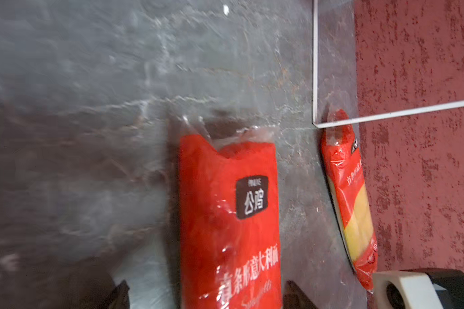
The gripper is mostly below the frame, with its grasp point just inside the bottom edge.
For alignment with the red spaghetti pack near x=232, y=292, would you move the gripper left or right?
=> Right.
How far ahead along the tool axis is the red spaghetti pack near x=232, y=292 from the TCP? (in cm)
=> 1.2 cm.
